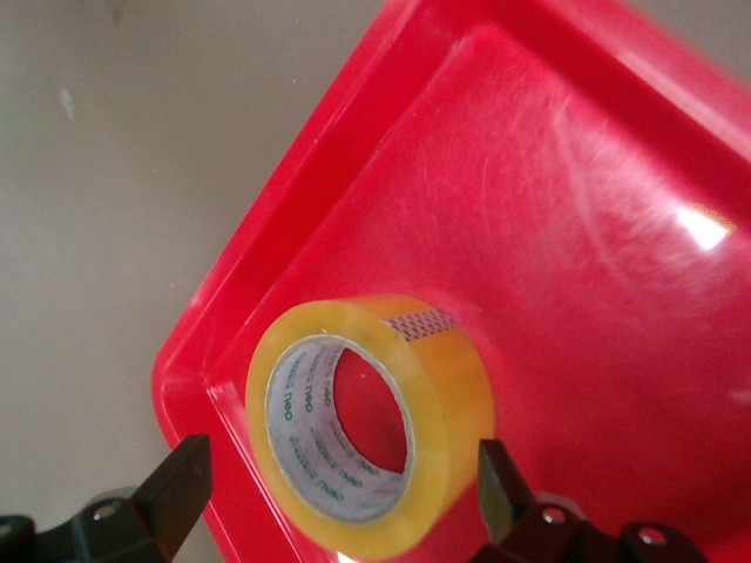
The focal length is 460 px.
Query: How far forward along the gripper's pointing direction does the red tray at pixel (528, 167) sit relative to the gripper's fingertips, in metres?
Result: Approximately 0.041 m.
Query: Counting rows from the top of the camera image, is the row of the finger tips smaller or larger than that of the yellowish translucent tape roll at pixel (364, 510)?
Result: The row number is smaller for the finger tips.
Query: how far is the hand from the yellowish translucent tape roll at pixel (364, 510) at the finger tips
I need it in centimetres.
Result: It measures 5.4 cm.
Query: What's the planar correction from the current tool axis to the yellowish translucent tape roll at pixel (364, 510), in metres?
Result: The gripper should go 0.005 m to the right and 0.045 m down.
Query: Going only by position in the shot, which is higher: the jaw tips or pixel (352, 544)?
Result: In the shot, the jaw tips appear higher than pixel (352, 544).
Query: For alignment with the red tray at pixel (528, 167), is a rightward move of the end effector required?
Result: yes
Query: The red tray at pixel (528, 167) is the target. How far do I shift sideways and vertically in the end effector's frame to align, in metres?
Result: To line the gripper up with the red tray at pixel (528, 167) in its own frame, it should move 0.075 m to the right and 0.105 m up.
